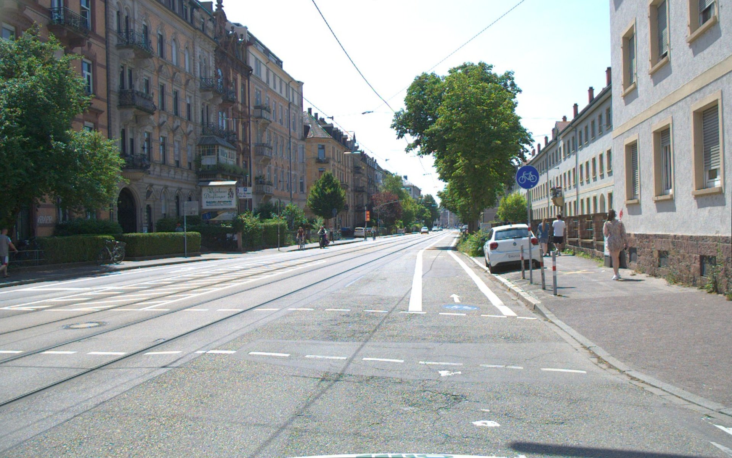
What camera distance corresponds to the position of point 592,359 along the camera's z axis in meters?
7.60

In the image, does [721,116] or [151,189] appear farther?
[151,189]

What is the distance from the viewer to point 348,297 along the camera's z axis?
13.5 m

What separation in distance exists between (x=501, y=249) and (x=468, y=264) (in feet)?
13.6

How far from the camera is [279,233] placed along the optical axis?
44.6m

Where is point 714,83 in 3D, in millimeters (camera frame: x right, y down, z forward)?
(6501, -2575, 11695)

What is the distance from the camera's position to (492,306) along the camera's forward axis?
1241cm

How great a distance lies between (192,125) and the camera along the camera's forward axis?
49.4 metres

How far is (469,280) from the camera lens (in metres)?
17.5

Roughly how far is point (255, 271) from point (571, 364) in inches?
671

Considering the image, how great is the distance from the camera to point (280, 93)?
242 feet

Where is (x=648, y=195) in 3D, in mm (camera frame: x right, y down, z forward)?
(7212, -749, 16039)

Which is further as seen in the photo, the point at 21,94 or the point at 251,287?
the point at 21,94

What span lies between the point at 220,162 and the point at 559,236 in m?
30.9

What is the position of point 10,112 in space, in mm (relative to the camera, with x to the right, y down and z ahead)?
(-13347, -3960, 22740)

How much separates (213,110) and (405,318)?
153 feet

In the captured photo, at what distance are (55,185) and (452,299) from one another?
1680 centimetres

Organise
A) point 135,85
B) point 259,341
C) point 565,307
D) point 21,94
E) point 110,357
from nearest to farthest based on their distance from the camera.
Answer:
1. point 110,357
2. point 259,341
3. point 565,307
4. point 21,94
5. point 135,85

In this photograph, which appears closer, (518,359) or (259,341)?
(518,359)

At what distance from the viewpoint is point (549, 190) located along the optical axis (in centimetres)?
7663

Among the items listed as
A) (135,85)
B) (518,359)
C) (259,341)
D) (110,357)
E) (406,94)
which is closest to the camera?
(518,359)

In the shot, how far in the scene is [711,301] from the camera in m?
10.6

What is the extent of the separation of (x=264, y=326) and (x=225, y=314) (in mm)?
2058
